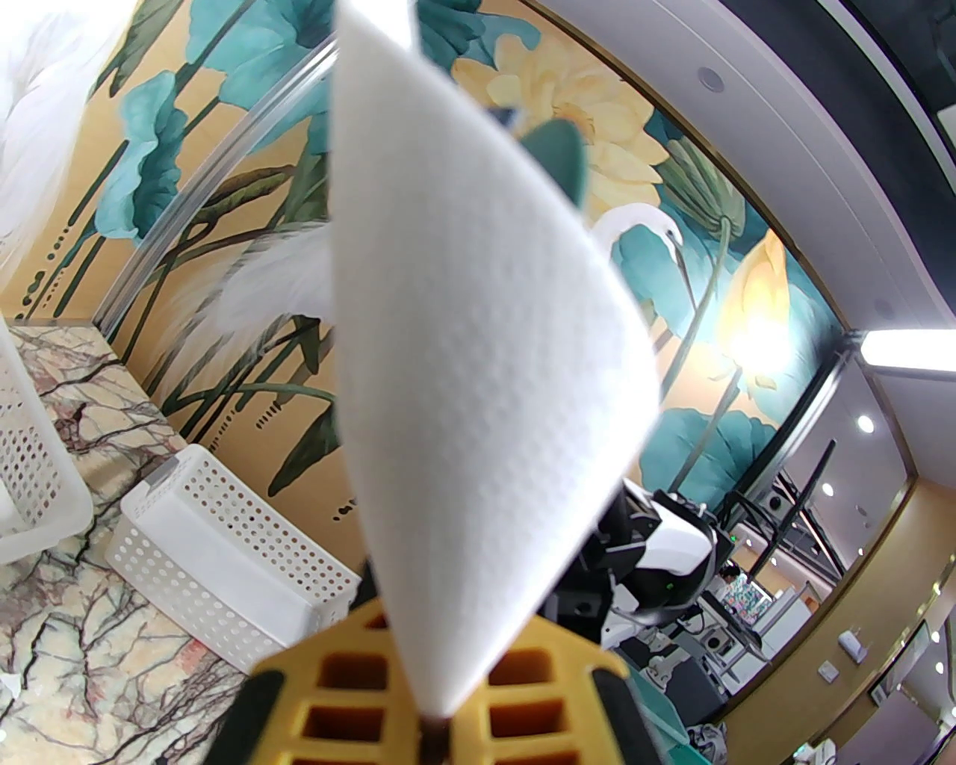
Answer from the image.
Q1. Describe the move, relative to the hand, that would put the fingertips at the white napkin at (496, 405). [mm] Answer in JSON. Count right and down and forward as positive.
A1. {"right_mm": 10, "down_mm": -57, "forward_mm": -20}

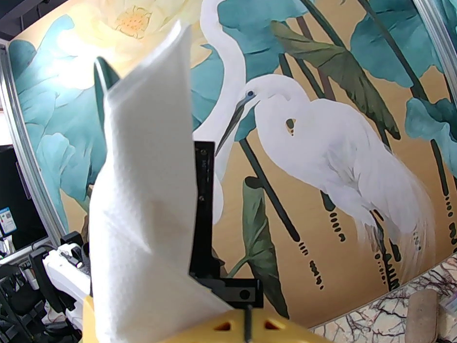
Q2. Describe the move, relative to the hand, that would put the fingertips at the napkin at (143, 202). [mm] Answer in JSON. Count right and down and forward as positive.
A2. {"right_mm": -29, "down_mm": -34, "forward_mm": 3}

